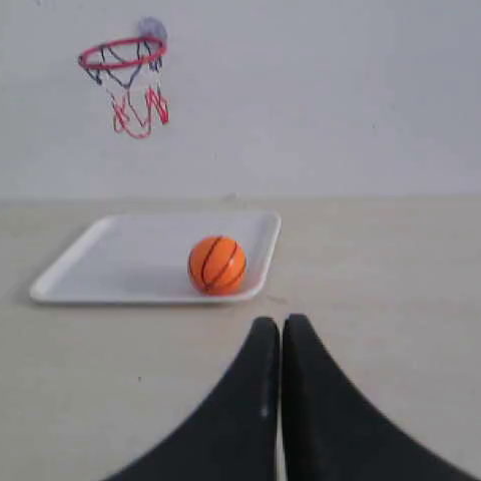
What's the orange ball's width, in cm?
5.8 cm
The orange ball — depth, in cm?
48.2 cm
